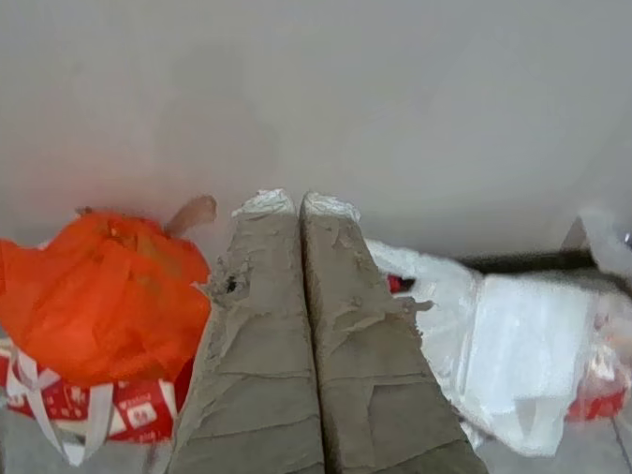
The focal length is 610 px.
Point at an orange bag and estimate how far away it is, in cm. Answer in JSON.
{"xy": [97, 303], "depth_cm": 62.6}
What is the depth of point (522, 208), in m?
0.801
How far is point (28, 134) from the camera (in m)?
0.633
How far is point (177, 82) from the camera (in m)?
0.587
